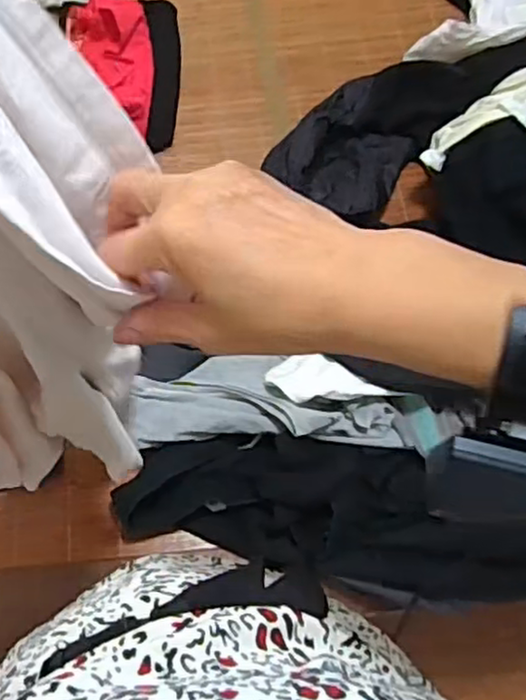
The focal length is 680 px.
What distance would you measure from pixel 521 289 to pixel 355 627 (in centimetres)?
25.8

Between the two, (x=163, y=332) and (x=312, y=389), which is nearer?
(x=163, y=332)

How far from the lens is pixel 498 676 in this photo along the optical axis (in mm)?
1379

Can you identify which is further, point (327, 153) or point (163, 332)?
point (327, 153)

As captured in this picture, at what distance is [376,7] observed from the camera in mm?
1272

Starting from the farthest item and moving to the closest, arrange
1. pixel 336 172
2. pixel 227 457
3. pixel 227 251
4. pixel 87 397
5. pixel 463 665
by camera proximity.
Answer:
pixel 463 665, pixel 336 172, pixel 227 457, pixel 87 397, pixel 227 251

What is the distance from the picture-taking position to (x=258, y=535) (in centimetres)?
89.0

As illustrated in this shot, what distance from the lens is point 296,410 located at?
868 millimetres

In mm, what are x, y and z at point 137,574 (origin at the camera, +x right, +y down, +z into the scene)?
(-84, 147, 441)

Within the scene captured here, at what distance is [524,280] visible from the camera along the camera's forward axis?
0.272 meters

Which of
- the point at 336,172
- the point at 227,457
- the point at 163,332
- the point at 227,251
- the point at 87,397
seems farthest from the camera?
the point at 336,172

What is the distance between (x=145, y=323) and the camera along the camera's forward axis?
0.316 m

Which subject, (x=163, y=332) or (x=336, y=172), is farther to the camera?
(x=336, y=172)

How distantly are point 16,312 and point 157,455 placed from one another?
0.464 m

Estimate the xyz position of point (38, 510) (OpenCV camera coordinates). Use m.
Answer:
(-0.315, 0.224, 0.919)

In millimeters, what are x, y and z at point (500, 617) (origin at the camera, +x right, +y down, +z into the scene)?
(438, 504, 1373)

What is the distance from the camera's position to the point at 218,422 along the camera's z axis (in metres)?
0.876

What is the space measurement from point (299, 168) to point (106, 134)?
0.769 metres

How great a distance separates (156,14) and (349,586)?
991 millimetres

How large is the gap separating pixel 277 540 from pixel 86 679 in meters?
0.612

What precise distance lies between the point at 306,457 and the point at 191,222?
2.060ft

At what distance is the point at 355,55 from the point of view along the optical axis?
123.6cm

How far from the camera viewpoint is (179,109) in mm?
1150
